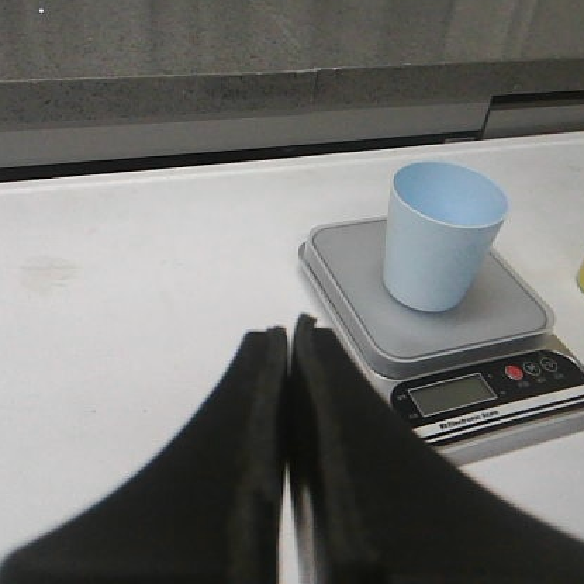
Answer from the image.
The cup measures 0.066 m across.
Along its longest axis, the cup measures 0.101 m.
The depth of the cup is 0.476 m.
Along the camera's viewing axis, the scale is 0.449 m out.
